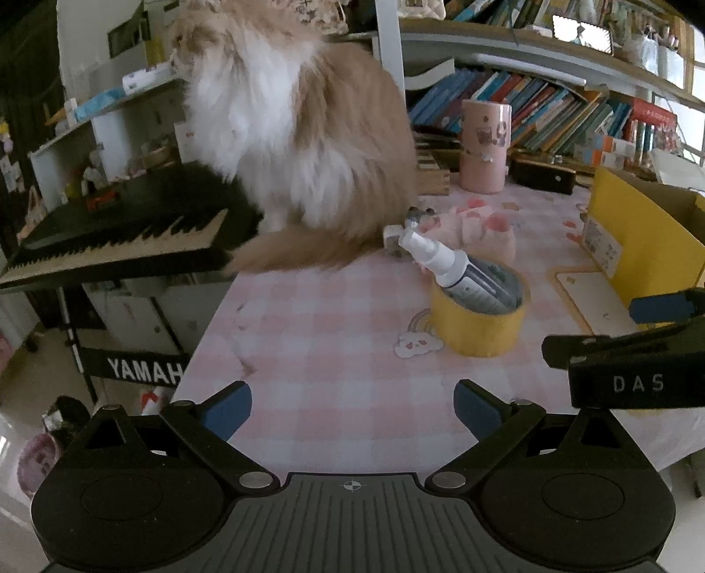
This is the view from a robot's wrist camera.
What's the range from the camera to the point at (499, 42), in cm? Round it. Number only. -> 51
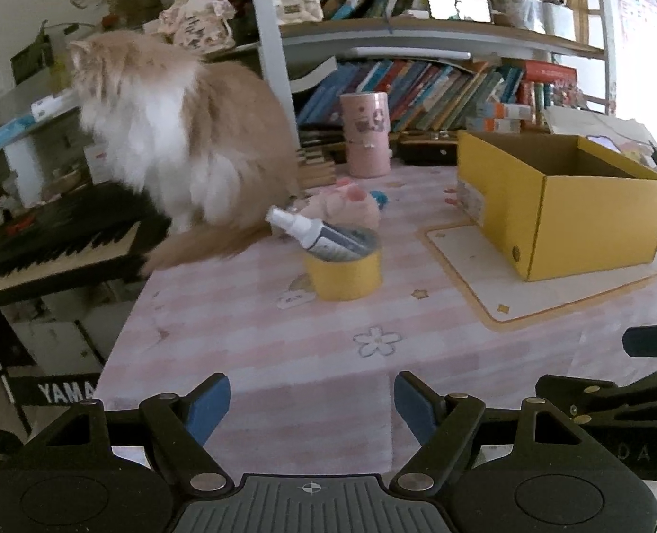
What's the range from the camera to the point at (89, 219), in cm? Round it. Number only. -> 62
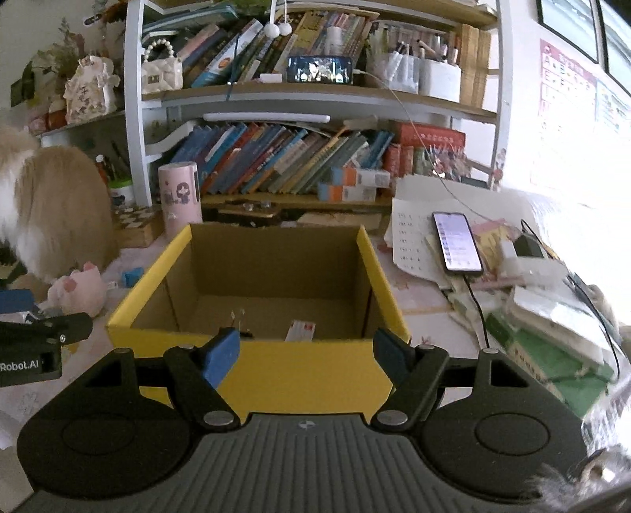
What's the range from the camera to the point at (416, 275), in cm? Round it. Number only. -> 47
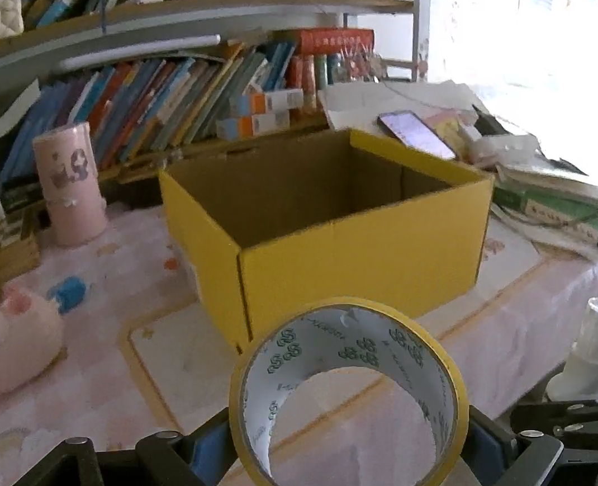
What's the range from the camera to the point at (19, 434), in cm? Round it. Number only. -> 26
